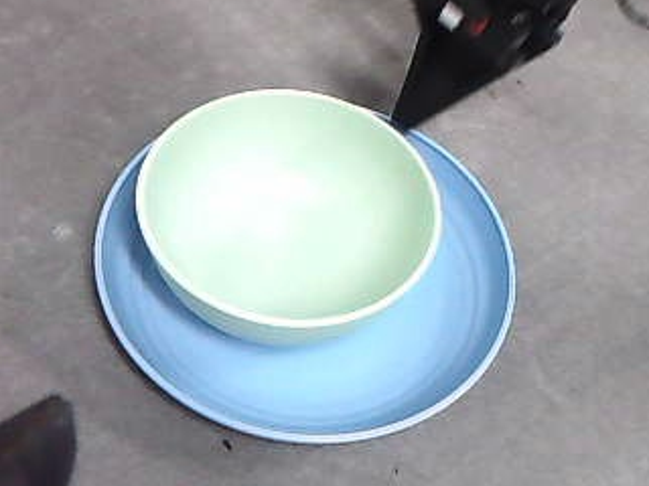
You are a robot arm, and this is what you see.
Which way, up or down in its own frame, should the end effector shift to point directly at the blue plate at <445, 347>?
The gripper should go down.
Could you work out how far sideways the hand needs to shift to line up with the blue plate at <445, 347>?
Something like 1.2cm right.
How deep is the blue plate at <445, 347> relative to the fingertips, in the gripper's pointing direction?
Roughly 28.9cm.
